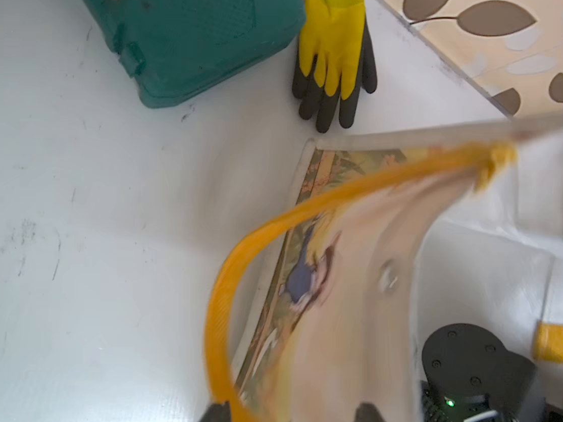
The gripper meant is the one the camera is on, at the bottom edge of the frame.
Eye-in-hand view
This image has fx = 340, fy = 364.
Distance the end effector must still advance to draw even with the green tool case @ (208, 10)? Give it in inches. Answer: 11.0
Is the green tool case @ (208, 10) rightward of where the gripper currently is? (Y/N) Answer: N
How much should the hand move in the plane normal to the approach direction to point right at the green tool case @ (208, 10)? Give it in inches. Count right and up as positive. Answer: (-2.8, 4.5)
